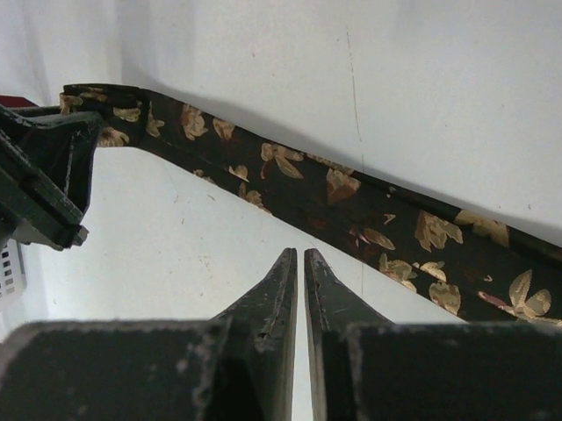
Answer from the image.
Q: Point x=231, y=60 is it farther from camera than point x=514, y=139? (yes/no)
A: yes
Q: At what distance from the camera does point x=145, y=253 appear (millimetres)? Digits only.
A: 339
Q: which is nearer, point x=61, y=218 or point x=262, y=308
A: point x=262, y=308
